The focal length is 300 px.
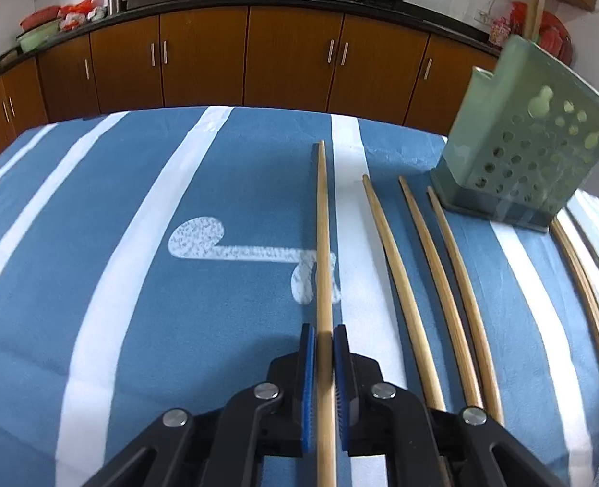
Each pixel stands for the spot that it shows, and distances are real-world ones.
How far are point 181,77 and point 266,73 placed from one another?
375 millimetres

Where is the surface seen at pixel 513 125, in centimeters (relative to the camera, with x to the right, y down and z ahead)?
(13.8, -8.1, 14.4)

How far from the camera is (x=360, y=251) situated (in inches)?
6.59

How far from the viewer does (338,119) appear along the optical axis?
0.944 feet

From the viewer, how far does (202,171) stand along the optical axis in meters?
0.206

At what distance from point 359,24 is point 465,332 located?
1.241 metres

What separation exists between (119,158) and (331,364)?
0.234 m

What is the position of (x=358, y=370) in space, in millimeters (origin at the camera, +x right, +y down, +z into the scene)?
(18, 40, 86)

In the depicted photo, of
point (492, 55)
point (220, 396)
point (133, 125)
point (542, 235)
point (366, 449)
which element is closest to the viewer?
point (366, 449)

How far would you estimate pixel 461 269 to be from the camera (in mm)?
158

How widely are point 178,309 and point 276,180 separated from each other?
11.4 centimetres

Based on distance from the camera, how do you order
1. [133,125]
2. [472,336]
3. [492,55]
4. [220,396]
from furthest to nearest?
1. [492,55]
2. [133,125]
3. [472,336]
4. [220,396]

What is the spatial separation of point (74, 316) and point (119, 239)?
2.16 inches

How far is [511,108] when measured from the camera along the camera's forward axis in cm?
13.5

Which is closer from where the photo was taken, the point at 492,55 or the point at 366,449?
the point at 366,449

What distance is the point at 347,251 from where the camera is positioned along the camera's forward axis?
16.6 centimetres

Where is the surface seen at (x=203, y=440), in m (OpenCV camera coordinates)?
(-0.026, 0.049, 0.060)

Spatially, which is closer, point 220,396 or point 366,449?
point 366,449

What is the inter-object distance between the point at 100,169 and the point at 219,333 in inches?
7.36

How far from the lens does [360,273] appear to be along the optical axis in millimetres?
157

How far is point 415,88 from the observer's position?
1.138 metres

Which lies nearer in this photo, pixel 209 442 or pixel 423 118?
pixel 209 442

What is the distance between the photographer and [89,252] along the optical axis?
0.483 ft
